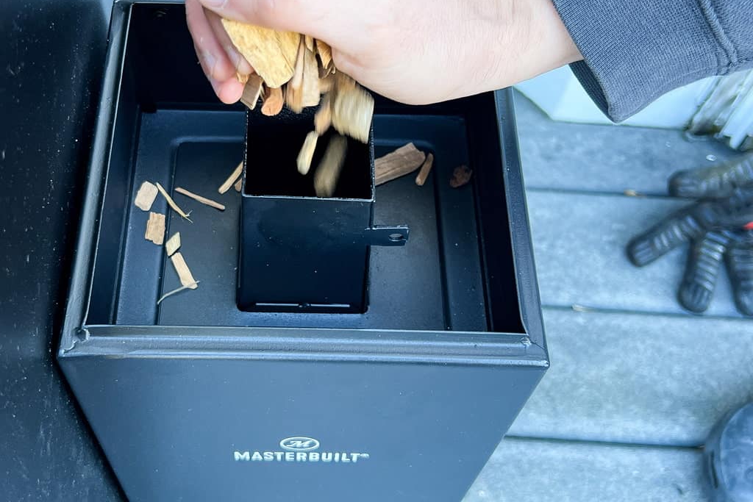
Hey, how wide's the wood chip at pixel 265,50 in mm? Answer: 19
What's the end-to-end length of the masterbuilt logo in mm? Answer: 67
Measure the wood chip at pixel 265,50 to the masterbuilt logo at pixel 299,453, straight line. Use mm. Answer: 209
